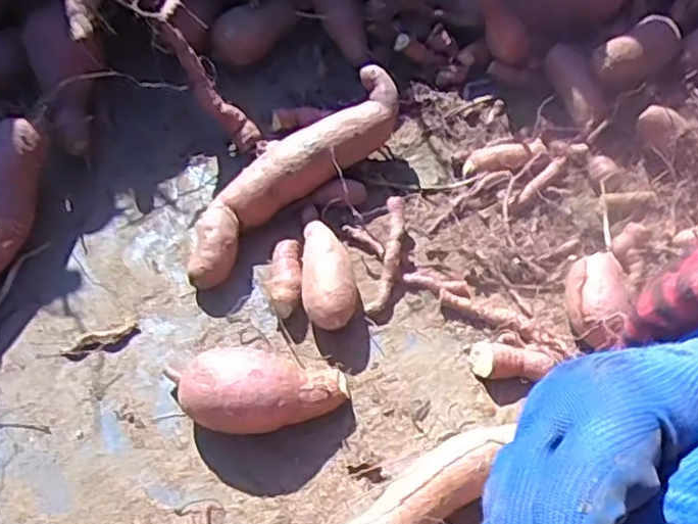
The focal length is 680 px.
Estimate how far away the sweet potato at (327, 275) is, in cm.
44.8
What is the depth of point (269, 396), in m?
0.378
